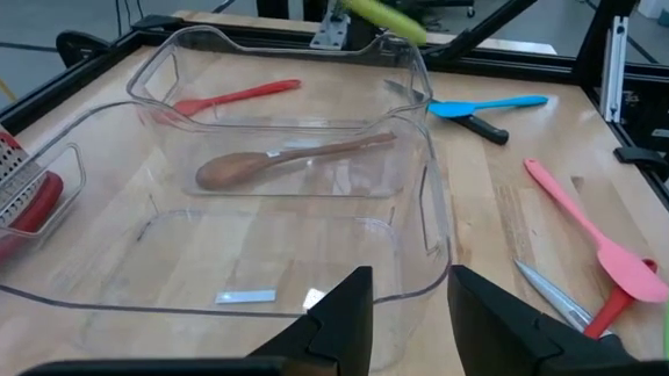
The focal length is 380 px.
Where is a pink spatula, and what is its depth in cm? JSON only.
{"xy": [624, 266], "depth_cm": 31.1}
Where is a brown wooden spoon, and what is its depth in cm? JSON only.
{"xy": [229, 168], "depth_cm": 39.9}
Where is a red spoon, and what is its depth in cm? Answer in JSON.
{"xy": [188, 106], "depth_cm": 48.9}
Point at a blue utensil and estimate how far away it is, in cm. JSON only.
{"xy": [446, 109], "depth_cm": 48.4}
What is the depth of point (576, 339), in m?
0.064
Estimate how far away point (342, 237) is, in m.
0.339
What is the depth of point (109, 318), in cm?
27.1
